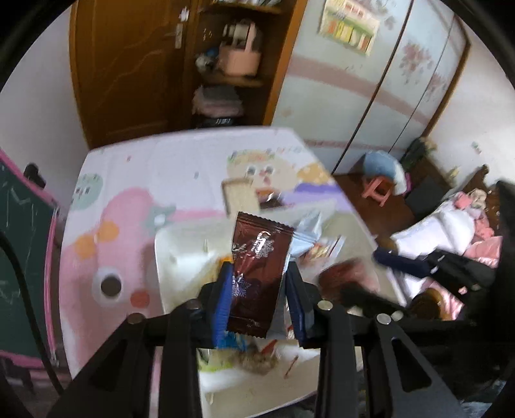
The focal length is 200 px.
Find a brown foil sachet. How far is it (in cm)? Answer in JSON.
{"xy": [261, 241], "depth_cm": 10.7}
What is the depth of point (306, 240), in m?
0.124
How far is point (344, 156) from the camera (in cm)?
145.6
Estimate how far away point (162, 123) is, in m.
1.308
